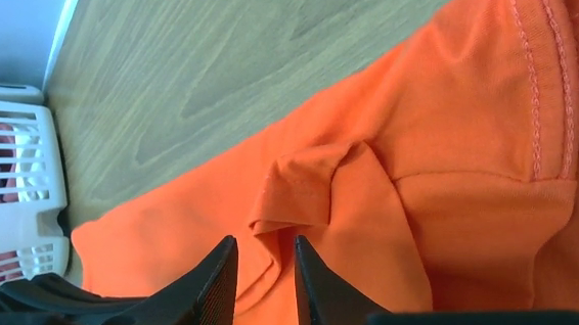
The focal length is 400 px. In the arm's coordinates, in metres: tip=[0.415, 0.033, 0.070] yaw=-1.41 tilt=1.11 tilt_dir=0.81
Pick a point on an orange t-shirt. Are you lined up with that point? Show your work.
Orange t-shirt: at (439, 176)
Where the gripper would land if lowered straight down: (329, 232)
Gap right in the image: about 0.046 m
Gap up in the image: about 0.025 m
Image right, in the arm's axes = (cos(yaw), sin(yaw)) = (cos(-1.41), sin(-1.41)) = (0.160, -0.987)
Image up, in the arm's axes = (-sin(yaw), cos(yaw)) = (0.987, 0.160)
Move = gap right * image right + gap up * image up = 0.046 * (0.160, -0.987) + 0.025 * (0.987, 0.160) = (0.032, -0.041) m
Goal = tip + move = (0.415, 0.033) + (0.032, -0.041) = (0.447, -0.008) m
Distance to move = sqrt(0.032^2 + (-0.041)^2) = 0.052 m
Lined up (within 0.02 m)? 0.052 >= 0.02, so no
